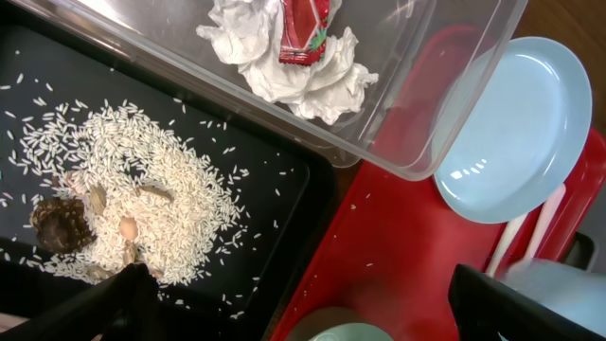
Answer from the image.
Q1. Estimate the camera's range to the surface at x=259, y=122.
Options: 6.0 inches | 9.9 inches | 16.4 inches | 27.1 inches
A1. 9.9 inches

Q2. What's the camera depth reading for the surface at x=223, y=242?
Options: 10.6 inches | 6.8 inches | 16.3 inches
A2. 10.6 inches

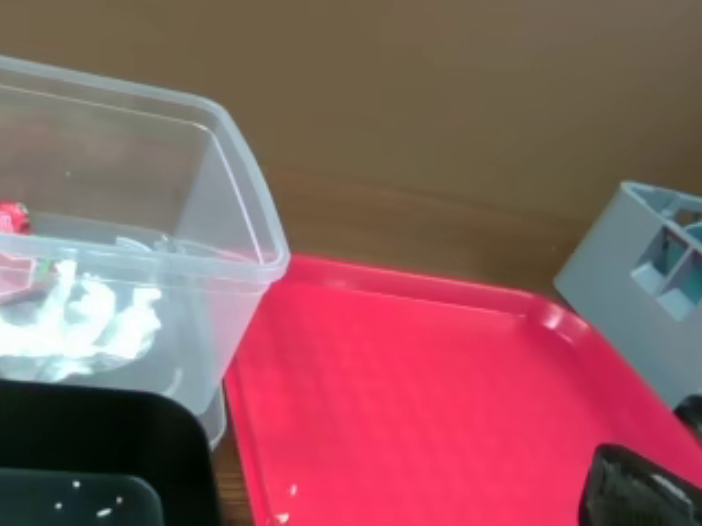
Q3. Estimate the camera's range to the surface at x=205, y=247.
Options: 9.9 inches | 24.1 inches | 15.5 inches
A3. 15.5 inches

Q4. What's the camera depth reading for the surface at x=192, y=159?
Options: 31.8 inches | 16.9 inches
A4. 16.9 inches

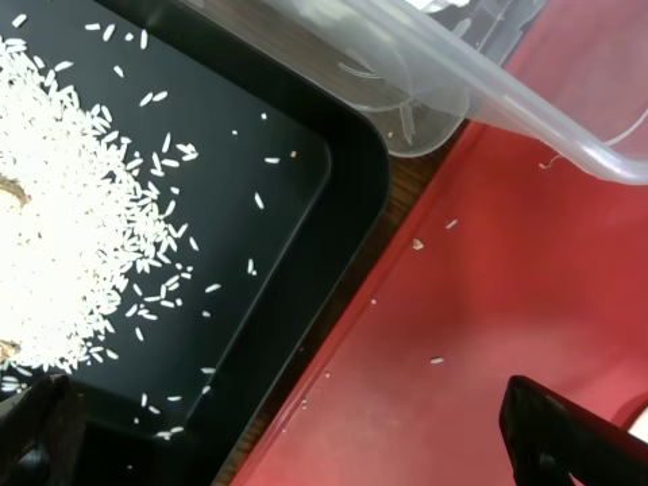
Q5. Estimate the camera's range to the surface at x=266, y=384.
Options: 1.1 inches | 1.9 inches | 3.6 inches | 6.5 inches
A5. 6.5 inches

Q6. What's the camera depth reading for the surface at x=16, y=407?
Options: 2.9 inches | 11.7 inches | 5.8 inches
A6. 2.9 inches

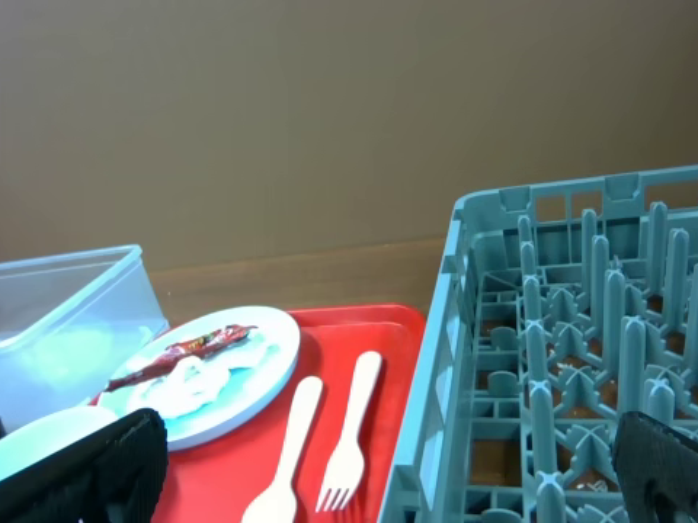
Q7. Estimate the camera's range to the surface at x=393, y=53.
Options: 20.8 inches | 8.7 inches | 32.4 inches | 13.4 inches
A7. 20.8 inches

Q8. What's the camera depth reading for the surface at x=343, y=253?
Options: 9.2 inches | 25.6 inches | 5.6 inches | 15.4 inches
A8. 25.6 inches

